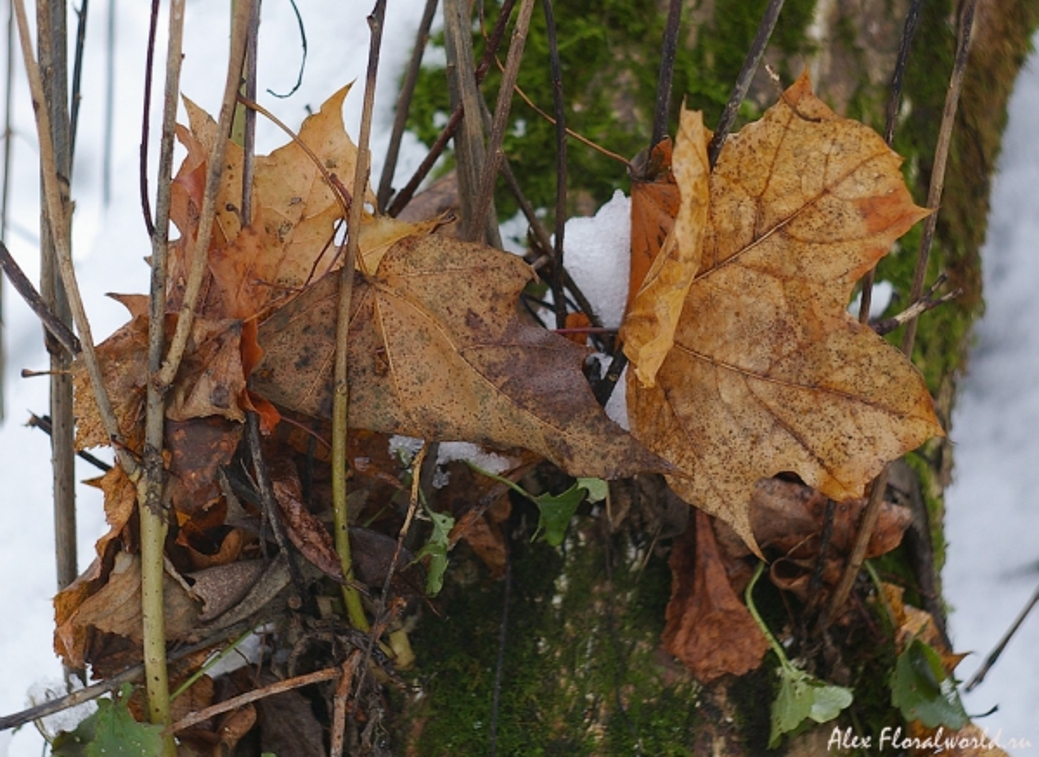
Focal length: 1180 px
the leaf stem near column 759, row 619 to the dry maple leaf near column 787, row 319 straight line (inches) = 4
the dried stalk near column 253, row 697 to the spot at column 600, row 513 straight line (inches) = 5
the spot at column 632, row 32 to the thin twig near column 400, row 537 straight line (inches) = 9
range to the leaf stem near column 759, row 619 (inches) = 15
